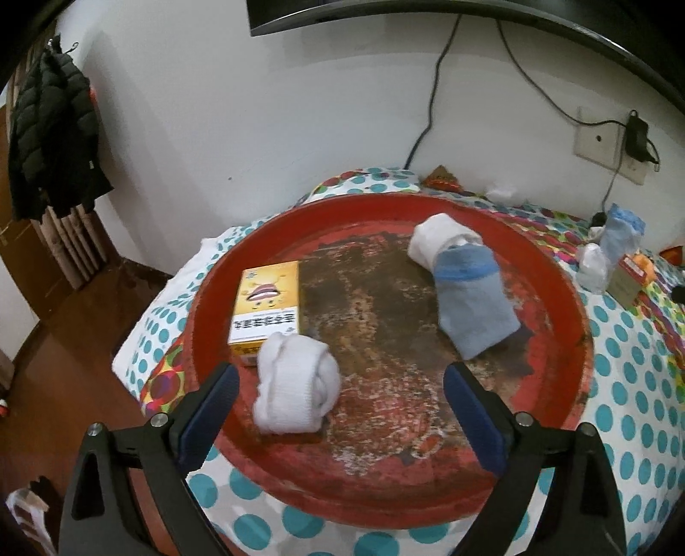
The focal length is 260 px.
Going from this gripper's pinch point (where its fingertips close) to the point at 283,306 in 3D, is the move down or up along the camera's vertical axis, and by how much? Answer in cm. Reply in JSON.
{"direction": "up", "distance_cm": 2.3}

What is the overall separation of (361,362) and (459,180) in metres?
0.371

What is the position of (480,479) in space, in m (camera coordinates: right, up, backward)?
(0.080, -0.109, -0.106)

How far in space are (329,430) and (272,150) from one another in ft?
1.785

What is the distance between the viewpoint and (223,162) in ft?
1.877

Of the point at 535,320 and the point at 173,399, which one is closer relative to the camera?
the point at 173,399

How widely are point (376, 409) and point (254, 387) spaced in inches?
3.41

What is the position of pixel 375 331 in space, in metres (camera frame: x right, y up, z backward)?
(0.026, -0.032, -0.203)

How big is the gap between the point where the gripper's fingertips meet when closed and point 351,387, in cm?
5.0

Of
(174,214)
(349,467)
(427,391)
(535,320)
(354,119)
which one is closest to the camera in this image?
(349,467)

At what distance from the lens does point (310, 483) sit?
12.0cm

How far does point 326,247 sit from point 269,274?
0.095 m

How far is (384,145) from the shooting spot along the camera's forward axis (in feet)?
1.343

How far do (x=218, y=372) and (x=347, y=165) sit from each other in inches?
18.24

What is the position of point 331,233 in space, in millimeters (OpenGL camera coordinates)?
(-13, 68, -314)

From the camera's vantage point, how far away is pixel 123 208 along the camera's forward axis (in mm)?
1012

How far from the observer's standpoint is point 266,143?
49.3 cm

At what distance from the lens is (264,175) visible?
0.557m

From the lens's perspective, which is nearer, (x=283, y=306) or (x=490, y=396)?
(x=490, y=396)

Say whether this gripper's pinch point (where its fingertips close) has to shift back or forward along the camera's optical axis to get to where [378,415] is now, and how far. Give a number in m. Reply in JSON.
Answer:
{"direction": "forward", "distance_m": 0.022}

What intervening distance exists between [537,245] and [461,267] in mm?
131

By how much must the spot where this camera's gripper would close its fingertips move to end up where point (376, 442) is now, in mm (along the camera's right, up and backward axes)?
(21, -56, -8)

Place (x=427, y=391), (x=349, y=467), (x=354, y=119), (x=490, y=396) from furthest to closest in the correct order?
(x=354, y=119), (x=427, y=391), (x=349, y=467), (x=490, y=396)

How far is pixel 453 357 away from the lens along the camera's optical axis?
0.579 ft

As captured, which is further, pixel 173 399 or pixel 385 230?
pixel 385 230

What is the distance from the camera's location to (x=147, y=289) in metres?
1.249

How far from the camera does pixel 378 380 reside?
17.1 centimetres
